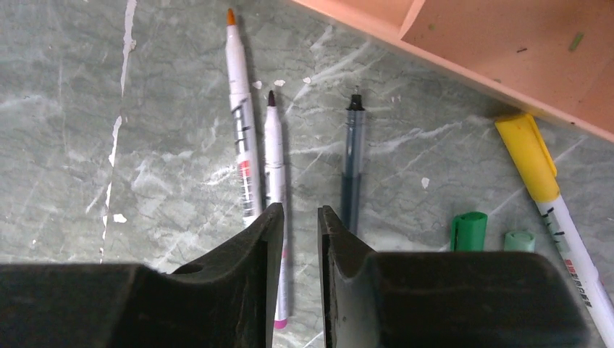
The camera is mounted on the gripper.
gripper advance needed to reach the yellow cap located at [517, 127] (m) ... 0.014
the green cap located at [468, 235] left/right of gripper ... right
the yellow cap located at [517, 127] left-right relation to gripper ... right
